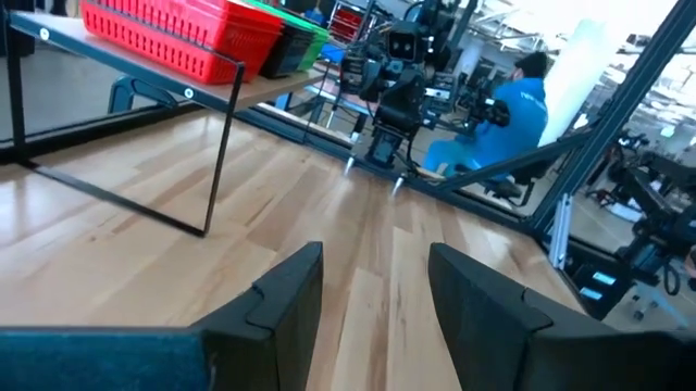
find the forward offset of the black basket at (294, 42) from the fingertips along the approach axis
378mm
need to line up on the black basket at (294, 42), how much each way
81mm left and 89mm up
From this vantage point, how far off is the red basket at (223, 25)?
280mm
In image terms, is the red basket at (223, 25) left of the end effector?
yes
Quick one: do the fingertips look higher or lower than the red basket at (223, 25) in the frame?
lower
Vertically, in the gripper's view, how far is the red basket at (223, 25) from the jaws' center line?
90mm up
